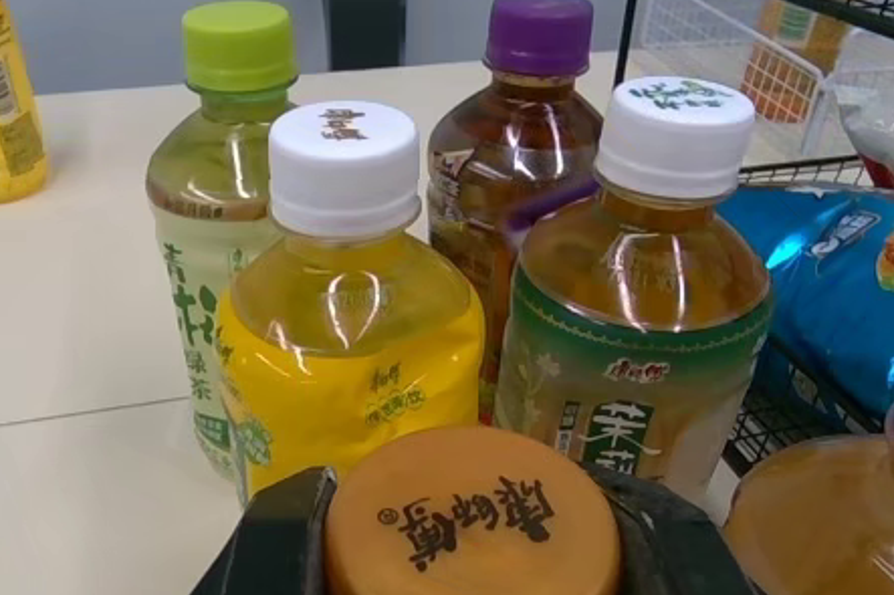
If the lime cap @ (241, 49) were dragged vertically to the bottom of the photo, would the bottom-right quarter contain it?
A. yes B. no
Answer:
B.
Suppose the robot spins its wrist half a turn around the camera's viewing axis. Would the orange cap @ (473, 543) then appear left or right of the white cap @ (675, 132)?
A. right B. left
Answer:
A.
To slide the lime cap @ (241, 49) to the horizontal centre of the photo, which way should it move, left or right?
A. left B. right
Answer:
B.
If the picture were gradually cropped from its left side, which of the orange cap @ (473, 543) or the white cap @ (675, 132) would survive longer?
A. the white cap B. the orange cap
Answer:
A.
